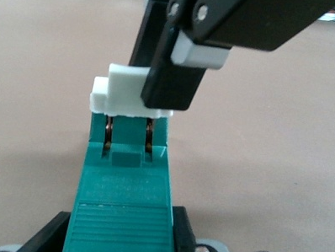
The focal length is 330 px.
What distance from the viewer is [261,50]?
0.367ft

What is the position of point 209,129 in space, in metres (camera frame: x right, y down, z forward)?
(0.031, 0.003, 0.250)

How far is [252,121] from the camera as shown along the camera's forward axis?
0.891 feet

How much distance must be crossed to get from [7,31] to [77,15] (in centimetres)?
10.5

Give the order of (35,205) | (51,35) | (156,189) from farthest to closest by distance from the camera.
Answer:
1. (51,35)
2. (35,205)
3. (156,189)

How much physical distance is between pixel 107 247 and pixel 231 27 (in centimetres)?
8.7

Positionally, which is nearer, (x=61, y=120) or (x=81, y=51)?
(x=61, y=120)

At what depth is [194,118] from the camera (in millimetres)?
260

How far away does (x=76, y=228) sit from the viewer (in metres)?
0.124

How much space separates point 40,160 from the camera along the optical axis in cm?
19.5

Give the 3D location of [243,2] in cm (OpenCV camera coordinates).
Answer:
(2.1, -3.5, 9.1)

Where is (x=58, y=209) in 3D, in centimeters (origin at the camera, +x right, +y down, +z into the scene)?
(-5.7, 4.3, 16.9)

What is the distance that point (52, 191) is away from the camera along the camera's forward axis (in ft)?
0.583

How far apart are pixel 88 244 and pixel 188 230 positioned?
1.63 inches

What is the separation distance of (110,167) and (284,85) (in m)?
0.243

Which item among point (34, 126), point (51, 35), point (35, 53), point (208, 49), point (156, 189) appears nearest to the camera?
point (208, 49)

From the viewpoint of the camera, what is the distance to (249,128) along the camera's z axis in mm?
261

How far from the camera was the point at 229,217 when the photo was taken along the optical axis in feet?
0.607

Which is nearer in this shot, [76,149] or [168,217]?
[168,217]

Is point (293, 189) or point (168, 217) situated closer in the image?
point (168, 217)

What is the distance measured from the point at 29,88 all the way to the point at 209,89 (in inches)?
6.27

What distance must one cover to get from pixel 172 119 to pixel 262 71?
15.2 centimetres

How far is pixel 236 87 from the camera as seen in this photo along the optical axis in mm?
317
